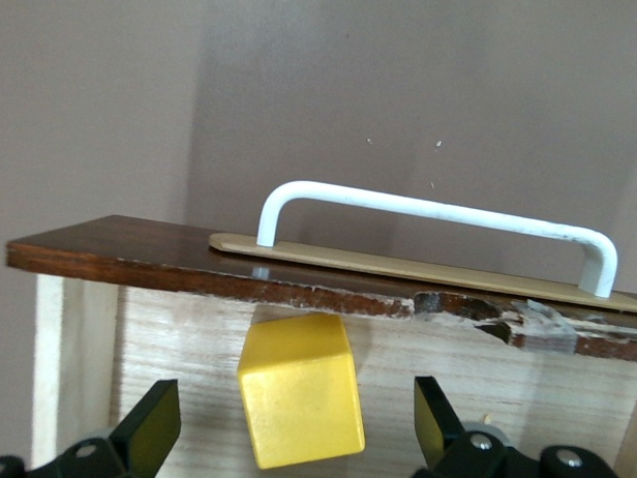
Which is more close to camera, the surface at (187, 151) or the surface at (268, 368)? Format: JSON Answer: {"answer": "surface at (268, 368)"}
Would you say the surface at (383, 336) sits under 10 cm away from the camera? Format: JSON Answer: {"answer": false}
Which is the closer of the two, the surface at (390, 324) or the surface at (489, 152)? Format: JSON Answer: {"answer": "surface at (390, 324)"}
